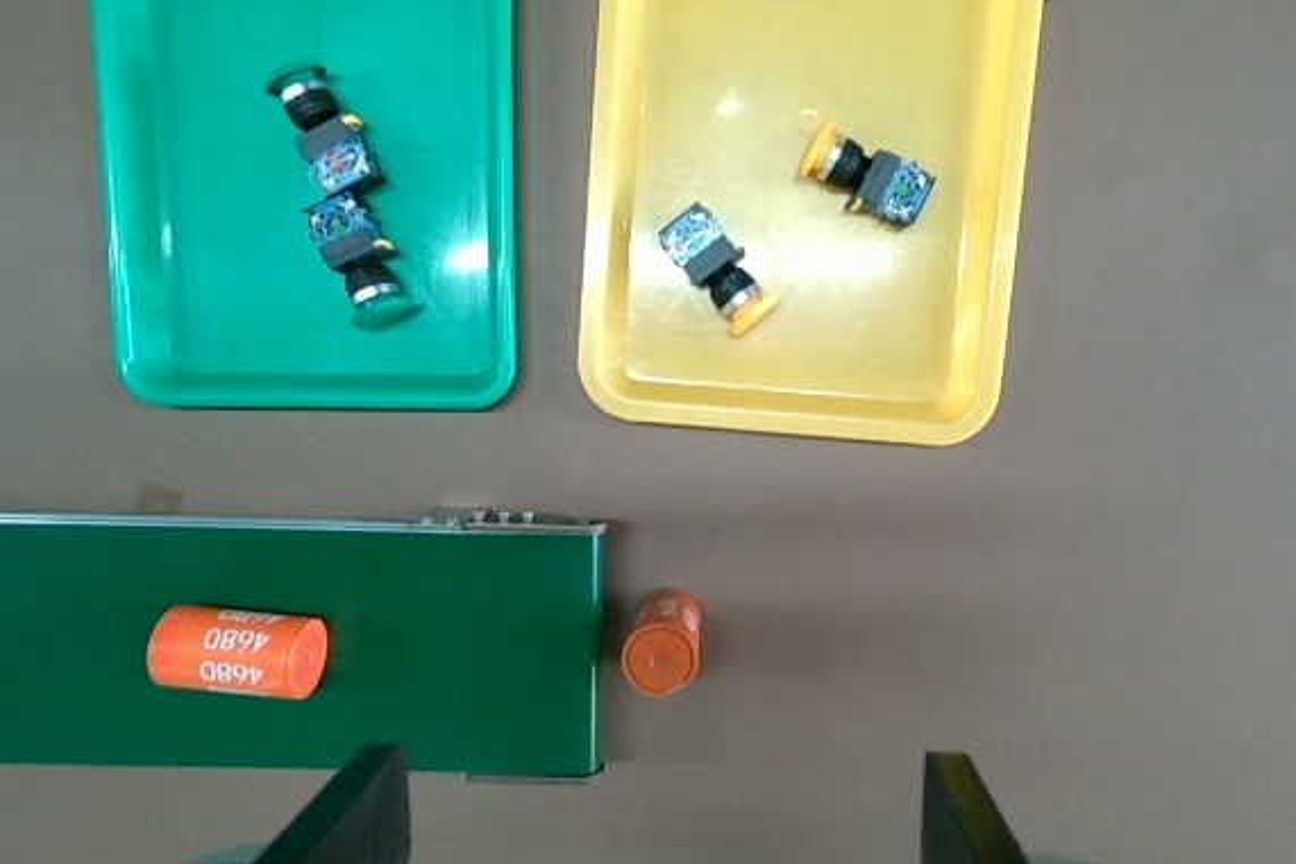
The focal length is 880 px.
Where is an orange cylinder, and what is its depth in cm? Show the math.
Pixel: (234, 651)
Opposite edges: (151, 642), (325, 660)
Size in pixels = √((325 - 151)² + (660 - 642)²) = 175 px
Physical size ≈ 9.5 cm
Distance from the camera = focal length · physical size / size in pixels = 880 · 9.5 / 175 = 47.8 cm
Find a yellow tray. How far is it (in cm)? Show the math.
Pixel: (759, 23)
Opposite edges: (594, 150), (1022, 177)
Size in pixels = √((1022 - 594)² + (177 - 150)²) = 429 px
Physical size ≈ 26.2 cm
Distance from the camera = focal length · physical size / size in pixels = 880 · 26.2 / 429 = 53.7 cm
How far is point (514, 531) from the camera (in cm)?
51.7
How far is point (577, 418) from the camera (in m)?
0.578
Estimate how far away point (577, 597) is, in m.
0.523
